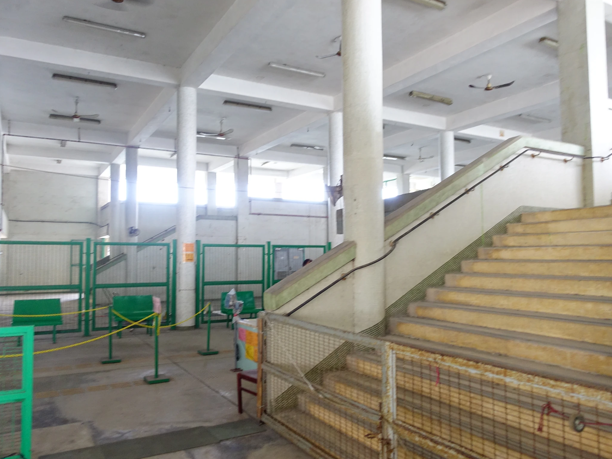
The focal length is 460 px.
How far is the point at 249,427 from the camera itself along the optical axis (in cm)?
473

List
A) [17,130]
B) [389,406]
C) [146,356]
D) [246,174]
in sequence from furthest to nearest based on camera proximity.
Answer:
[246,174] > [17,130] > [146,356] > [389,406]

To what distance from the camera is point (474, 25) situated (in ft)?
32.5

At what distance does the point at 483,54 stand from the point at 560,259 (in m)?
7.93

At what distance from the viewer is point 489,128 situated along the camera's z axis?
1802 centimetres

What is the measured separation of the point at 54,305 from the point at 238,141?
11.5 meters

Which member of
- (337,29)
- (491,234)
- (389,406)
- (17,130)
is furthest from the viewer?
(17,130)

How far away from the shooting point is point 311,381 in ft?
16.1

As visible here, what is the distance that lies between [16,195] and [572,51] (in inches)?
915

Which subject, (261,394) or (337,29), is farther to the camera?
(337,29)

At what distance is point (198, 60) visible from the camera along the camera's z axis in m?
10.3

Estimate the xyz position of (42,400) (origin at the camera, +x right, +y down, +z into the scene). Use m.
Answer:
(-3.32, 2.15, 5.63)

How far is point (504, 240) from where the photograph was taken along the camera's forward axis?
5893 mm

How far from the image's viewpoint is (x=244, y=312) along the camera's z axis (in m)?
10.7

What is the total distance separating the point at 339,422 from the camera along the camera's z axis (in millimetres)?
4189

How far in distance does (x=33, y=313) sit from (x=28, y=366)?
20.3 ft

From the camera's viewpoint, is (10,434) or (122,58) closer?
(10,434)

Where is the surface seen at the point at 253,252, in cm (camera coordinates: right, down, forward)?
(-210, 90, 1806)

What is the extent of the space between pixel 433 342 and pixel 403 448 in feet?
5.21

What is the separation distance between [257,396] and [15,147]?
61.4 feet

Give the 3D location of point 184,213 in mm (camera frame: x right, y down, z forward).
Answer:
(-3095, -401, 11533)

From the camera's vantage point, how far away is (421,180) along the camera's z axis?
1321 inches

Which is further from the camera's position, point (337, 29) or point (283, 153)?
point (283, 153)
